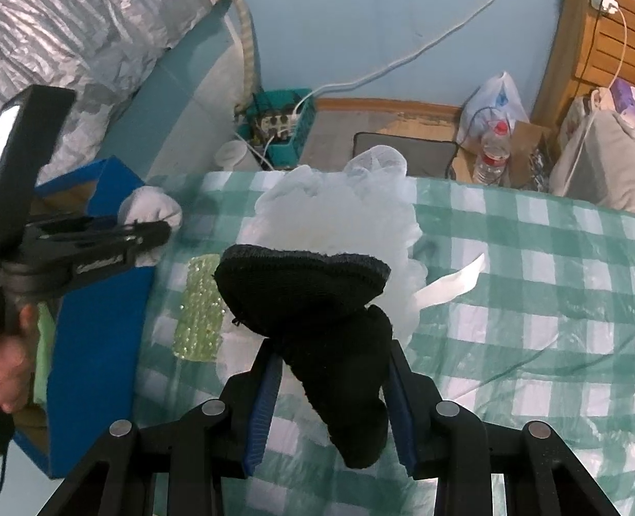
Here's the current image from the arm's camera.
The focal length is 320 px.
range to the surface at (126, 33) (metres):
0.54
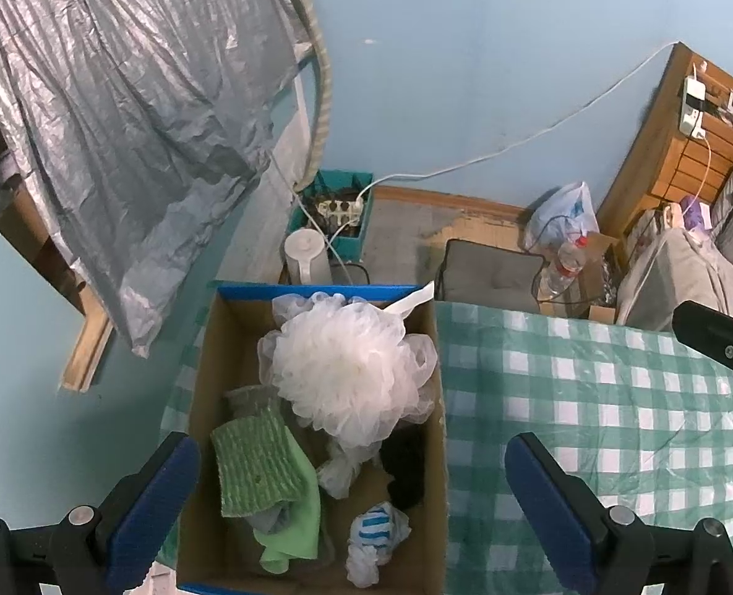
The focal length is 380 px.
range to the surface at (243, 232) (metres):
0.97
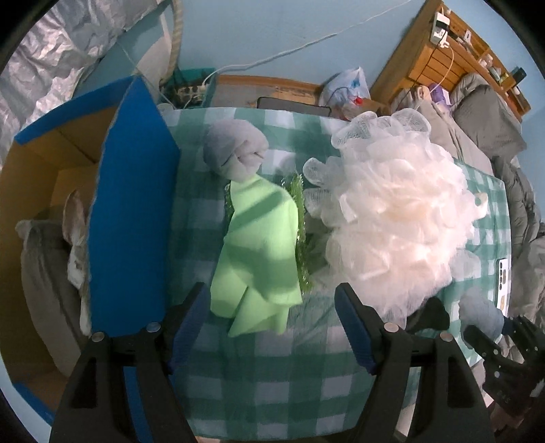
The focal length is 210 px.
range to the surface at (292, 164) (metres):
0.21
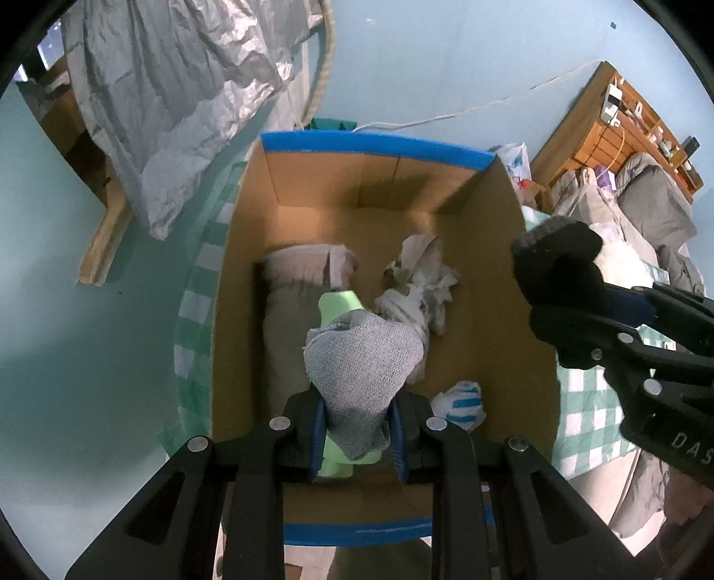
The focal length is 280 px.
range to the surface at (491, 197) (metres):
0.23
